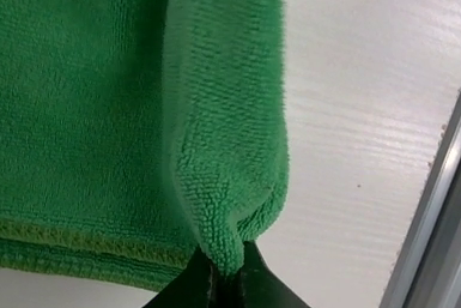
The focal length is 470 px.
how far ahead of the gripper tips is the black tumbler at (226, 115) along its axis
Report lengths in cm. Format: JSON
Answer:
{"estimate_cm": null}
Is there a green towel in view? Format: JSON
Answer:
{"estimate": true}
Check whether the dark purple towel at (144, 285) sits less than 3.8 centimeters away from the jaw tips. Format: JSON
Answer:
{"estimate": null}
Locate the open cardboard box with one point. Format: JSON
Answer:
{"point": null}
